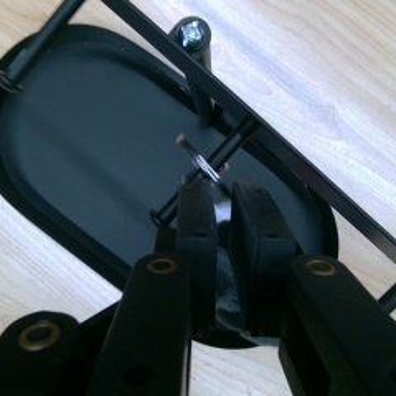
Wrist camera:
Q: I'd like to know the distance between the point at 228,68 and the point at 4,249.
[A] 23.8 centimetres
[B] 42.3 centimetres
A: A
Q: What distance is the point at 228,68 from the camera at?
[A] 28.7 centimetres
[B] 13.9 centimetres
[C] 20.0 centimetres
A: A
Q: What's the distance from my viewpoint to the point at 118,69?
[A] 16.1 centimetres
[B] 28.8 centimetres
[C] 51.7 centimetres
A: B
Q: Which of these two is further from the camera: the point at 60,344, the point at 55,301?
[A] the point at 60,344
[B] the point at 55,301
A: B
